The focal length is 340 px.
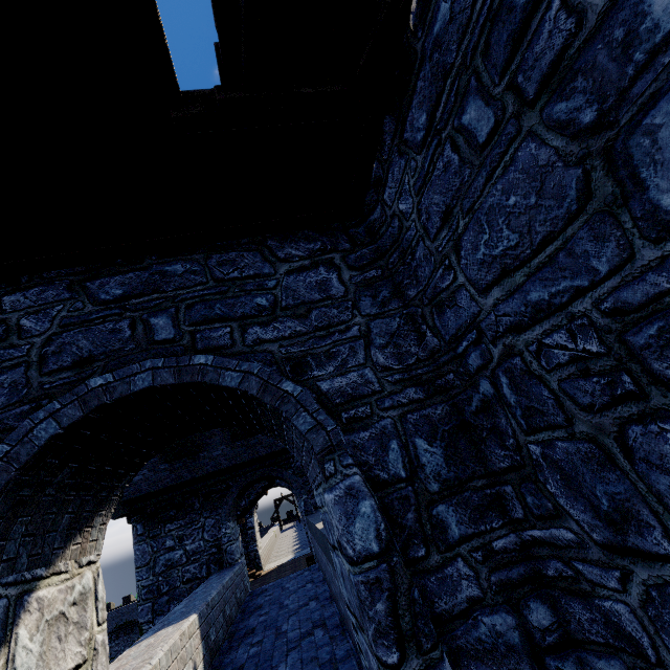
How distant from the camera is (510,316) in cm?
261

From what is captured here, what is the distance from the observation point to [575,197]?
1.92 metres

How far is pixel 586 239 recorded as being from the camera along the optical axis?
75.5 inches

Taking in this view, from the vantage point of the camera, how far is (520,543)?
2965mm

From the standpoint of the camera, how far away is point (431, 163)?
10.1 ft

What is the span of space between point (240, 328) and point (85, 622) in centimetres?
365

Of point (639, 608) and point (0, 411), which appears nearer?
point (639, 608)

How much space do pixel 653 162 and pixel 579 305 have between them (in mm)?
796

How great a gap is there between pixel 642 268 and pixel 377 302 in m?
2.60

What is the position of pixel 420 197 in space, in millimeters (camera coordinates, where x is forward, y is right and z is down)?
(3369, 858, -1385)

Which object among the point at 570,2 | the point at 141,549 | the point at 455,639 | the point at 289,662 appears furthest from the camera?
the point at 141,549

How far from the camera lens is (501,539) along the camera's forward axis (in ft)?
9.87

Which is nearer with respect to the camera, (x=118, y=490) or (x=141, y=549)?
(x=118, y=490)

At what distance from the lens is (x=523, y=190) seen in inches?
87.7

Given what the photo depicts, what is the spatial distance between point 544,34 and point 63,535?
19.2 feet

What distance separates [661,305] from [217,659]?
9.52m

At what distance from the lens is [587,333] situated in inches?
80.7

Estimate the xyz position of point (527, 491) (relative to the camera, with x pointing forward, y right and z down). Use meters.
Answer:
(2.91, 1.67, 1.36)

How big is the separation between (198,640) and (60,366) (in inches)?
242

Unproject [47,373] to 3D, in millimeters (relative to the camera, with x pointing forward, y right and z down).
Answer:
(3273, -2808, 373)

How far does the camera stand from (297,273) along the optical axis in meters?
4.14

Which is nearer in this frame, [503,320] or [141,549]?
[503,320]

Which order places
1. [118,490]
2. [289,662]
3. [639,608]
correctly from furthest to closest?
[289,662] > [118,490] > [639,608]
